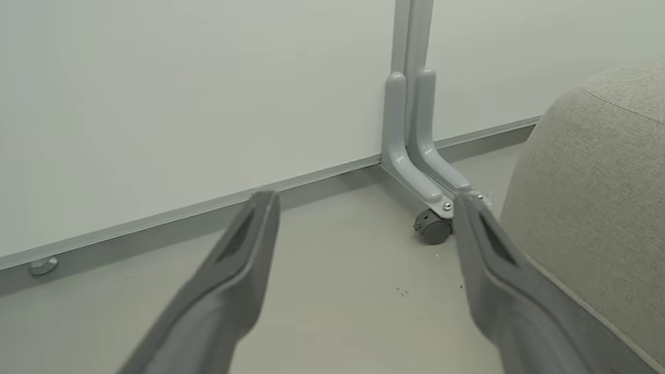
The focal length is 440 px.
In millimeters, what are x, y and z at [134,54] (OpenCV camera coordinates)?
(-242, -164, 543)

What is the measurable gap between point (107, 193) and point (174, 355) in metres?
0.62

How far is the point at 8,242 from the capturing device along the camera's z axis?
0.58 metres

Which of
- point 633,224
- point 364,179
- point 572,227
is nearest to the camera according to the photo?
point 633,224

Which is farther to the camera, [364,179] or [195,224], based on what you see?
[364,179]

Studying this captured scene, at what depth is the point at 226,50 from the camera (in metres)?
0.59

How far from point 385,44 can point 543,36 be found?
395 mm

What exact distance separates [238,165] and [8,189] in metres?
0.29

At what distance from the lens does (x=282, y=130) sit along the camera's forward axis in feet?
2.30

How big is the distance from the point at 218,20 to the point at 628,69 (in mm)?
505

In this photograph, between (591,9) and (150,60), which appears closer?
(150,60)

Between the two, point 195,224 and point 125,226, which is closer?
point 125,226

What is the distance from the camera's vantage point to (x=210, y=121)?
63.3 centimetres

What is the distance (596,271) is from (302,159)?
0.47 metres

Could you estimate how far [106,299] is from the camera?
0.63m

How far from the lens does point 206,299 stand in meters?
0.07

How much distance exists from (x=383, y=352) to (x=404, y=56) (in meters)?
0.48

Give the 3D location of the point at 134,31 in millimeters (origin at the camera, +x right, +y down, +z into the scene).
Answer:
(-237, -188, 530)

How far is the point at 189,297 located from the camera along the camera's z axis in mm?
77

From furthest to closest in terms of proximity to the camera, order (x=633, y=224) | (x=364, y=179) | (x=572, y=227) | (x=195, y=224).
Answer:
(x=364, y=179) → (x=195, y=224) → (x=572, y=227) → (x=633, y=224)

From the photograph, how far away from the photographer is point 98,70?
53.3 cm

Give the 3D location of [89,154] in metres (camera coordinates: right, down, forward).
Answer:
(-0.314, -0.043, 0.576)

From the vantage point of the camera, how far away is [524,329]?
0.07 metres
